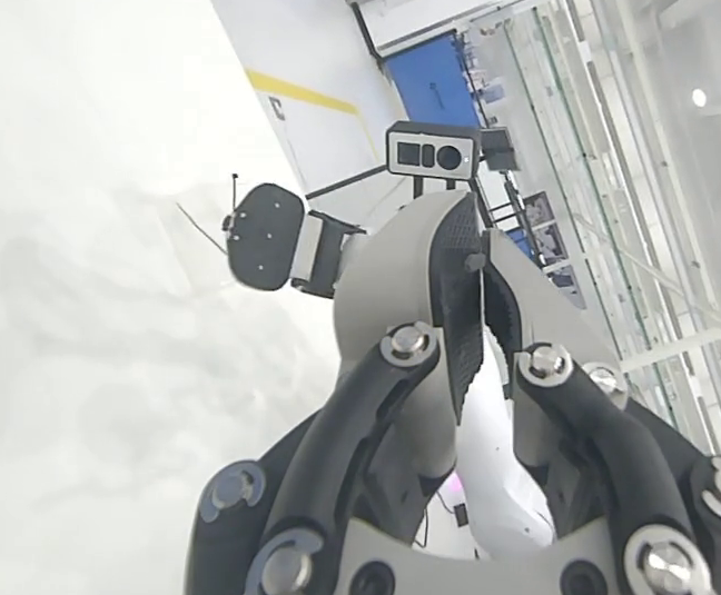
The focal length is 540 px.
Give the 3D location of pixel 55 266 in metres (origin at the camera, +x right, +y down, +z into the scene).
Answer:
(-0.188, -0.024, 0.372)

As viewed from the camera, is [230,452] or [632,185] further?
[632,185]

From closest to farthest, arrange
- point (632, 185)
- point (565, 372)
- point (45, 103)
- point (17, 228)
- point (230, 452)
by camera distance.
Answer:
point (565, 372)
point (17, 228)
point (45, 103)
point (230, 452)
point (632, 185)

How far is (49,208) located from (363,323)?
1.123 feet

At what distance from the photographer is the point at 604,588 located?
0.061m

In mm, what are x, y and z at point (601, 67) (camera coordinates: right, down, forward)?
(2497, -2419, 4576)

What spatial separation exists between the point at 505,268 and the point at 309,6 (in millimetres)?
3485

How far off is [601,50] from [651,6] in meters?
0.653

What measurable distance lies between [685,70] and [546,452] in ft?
16.680

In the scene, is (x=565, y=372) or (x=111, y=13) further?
(x=111, y=13)

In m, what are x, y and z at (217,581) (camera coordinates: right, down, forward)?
(-0.018, 0.037, 0.077)

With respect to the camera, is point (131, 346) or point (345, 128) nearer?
point (131, 346)

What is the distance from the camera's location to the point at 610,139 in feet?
15.495

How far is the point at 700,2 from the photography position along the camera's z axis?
3.291m

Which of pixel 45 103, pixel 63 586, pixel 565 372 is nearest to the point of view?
pixel 565 372

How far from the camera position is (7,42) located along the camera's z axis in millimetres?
387

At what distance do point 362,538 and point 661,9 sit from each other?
17.375ft

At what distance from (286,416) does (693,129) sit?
494.8 centimetres

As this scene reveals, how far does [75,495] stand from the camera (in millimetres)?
337

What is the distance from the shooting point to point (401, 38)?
3800 millimetres

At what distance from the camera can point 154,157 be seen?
19.30 inches

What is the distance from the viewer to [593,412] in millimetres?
75

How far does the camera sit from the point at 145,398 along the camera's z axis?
40.0 cm
